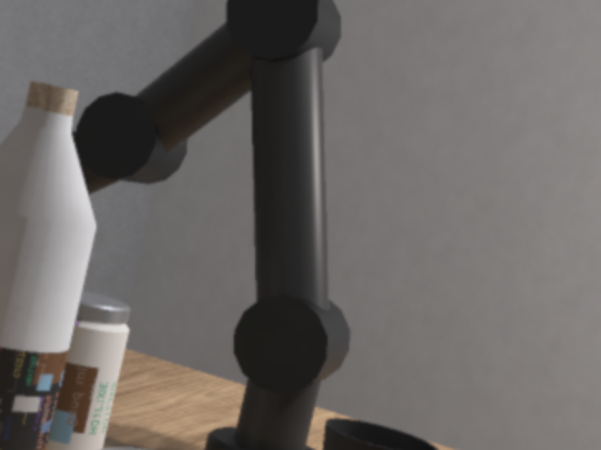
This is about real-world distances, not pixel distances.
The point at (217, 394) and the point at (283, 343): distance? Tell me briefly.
Estimated: 447 millimeters.
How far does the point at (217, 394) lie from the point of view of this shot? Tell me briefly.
1558 millimeters from the camera.
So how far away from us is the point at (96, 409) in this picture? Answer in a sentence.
Its depth is about 1040 millimeters.
